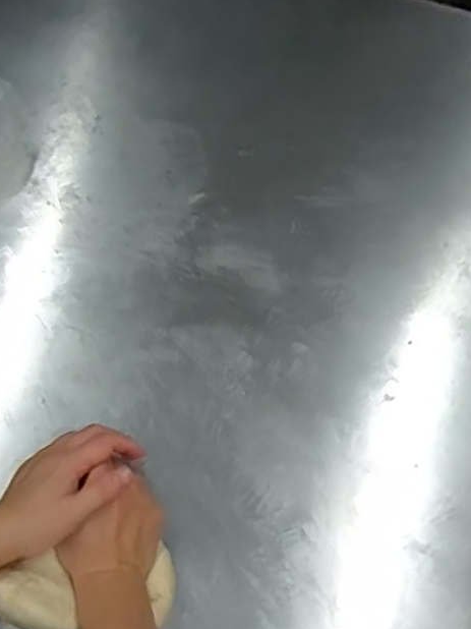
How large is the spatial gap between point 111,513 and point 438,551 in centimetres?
30.4

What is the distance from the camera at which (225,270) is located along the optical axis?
0.682 metres

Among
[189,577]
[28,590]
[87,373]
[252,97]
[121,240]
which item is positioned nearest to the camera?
[28,590]

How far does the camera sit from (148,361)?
62.6 cm

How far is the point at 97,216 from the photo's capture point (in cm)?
70.0

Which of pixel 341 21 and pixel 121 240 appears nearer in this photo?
pixel 121 240

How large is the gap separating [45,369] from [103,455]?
0.139m

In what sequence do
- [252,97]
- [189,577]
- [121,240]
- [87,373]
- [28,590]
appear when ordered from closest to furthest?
1. [28,590]
2. [189,577]
3. [87,373]
4. [121,240]
5. [252,97]

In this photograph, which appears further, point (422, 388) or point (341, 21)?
point (341, 21)

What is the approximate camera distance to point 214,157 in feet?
2.448

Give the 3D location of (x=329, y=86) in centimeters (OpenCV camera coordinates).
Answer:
(10.5, -26.0, 81.7)

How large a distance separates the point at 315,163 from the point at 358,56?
16.6cm

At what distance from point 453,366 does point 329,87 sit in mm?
359

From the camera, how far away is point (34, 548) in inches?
18.22

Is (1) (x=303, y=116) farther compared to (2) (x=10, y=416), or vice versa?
(1) (x=303, y=116)

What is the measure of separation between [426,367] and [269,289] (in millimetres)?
175

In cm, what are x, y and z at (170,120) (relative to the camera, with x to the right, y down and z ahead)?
(-7.4, -21.1, 75.7)

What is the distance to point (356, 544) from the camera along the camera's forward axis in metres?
0.583

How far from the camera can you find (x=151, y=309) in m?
0.651

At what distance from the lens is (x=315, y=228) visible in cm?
72.9

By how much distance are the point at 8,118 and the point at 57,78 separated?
0.110 metres

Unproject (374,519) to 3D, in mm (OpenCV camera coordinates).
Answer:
(126, 187, 596)

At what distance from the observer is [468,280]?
72.3 cm
